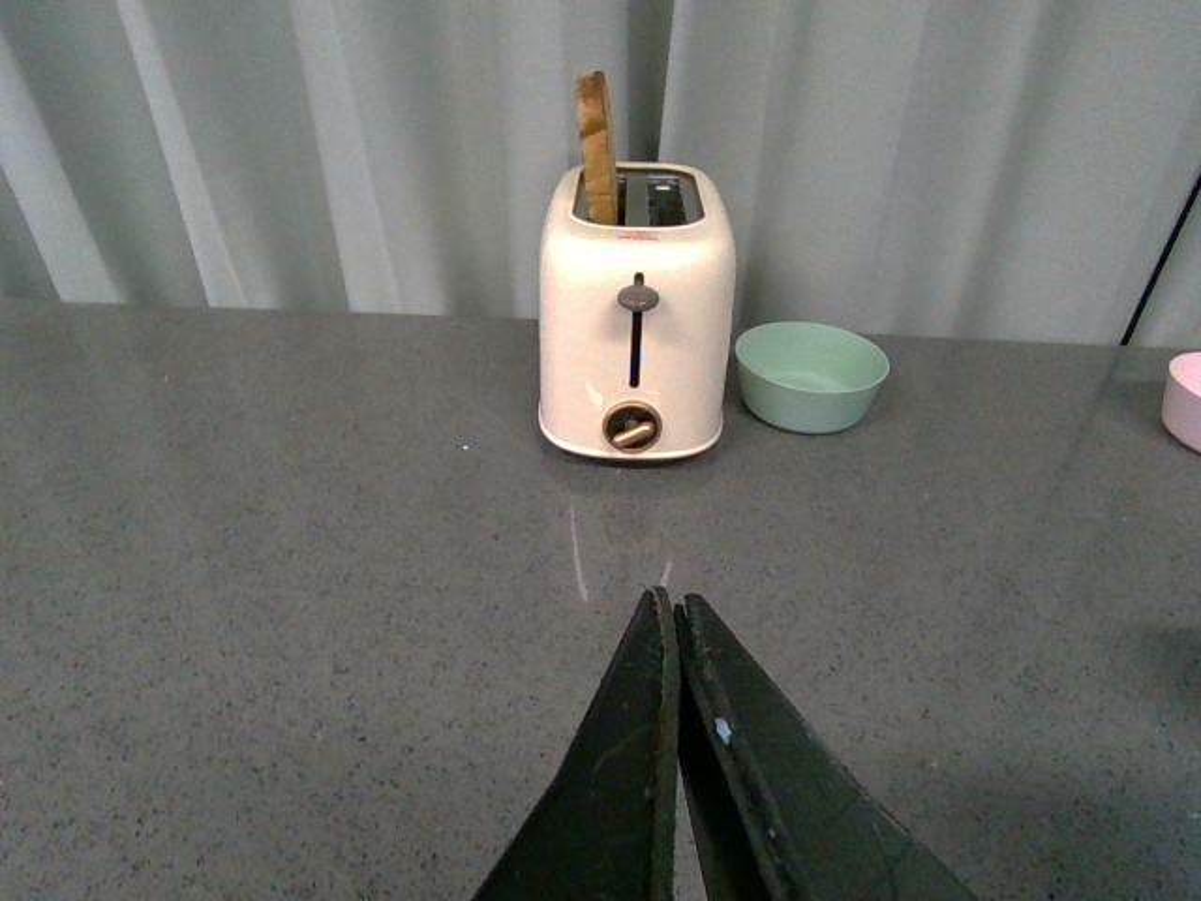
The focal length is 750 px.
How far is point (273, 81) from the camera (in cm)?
64.8
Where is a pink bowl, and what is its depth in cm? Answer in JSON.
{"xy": [1183, 395], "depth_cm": 57.4}
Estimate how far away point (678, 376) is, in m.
0.485
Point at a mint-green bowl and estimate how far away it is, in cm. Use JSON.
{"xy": [845, 366], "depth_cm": 63.0}
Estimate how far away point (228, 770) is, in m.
0.335
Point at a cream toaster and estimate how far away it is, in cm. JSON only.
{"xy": [635, 299], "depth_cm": 43.2}
